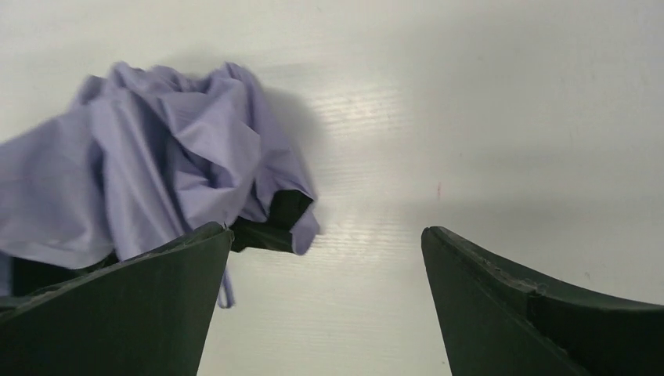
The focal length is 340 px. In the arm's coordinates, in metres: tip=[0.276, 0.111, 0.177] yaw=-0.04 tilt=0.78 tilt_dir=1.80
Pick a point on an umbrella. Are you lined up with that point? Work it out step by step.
Umbrella: at (149, 164)
Going straight down, the gripper lands at: (372, 184)
Offset right in the image ≈ -0.125 m
Offset up in the image ≈ 0.023 m
Image right, in the arm's axes = (cos(yaw), sin(yaw)) = (cos(-0.04), sin(-0.04)) = (0.999, -0.040)
Image up, in the arm's axes = (-sin(yaw), cos(yaw)) = (0.040, 0.999)
Move = offset right × image right + offset up × image up = -0.125 × (0.999, -0.040) + 0.023 × (0.040, 0.999) = (-0.124, 0.028) m
Goal = tip + move = (0.276, 0.111) + (-0.124, 0.028) = (0.152, 0.139) m
Distance to move = √((-0.124)² + 0.028²) = 0.127 m
Lined up (within 0.02 m)? 0.127 ≥ 0.02, so no
